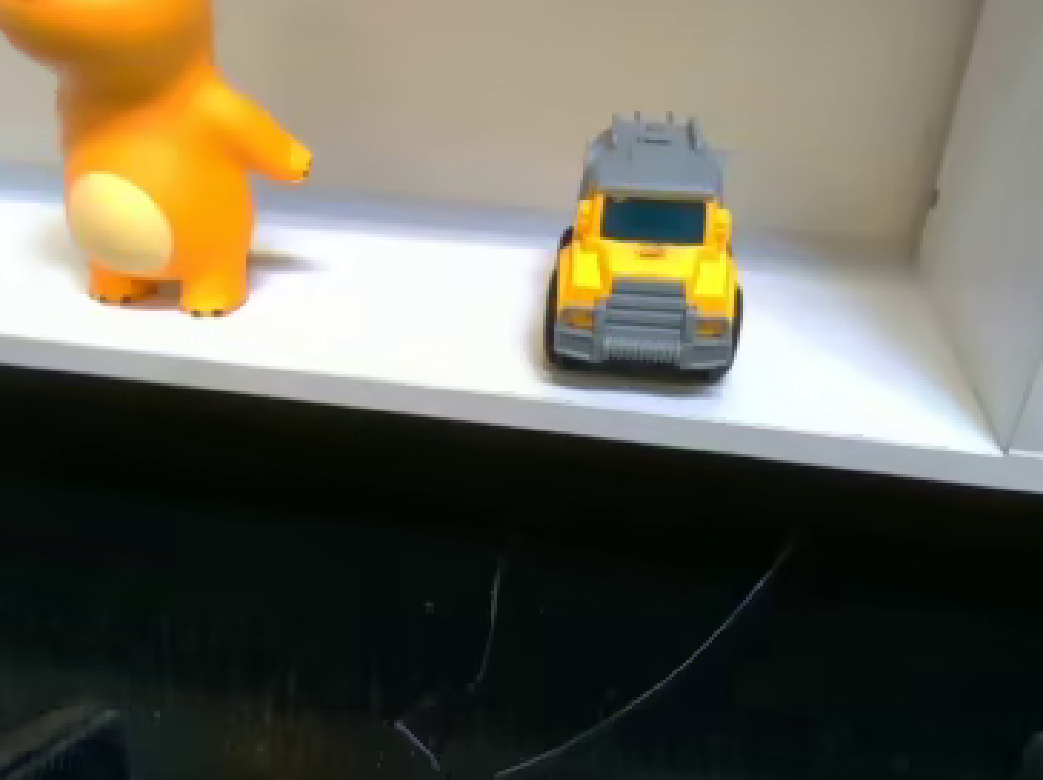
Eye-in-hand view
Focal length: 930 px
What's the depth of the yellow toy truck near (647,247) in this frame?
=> 28.9 centimeters or so.
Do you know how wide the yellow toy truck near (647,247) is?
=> Close to 5.3 centimeters.
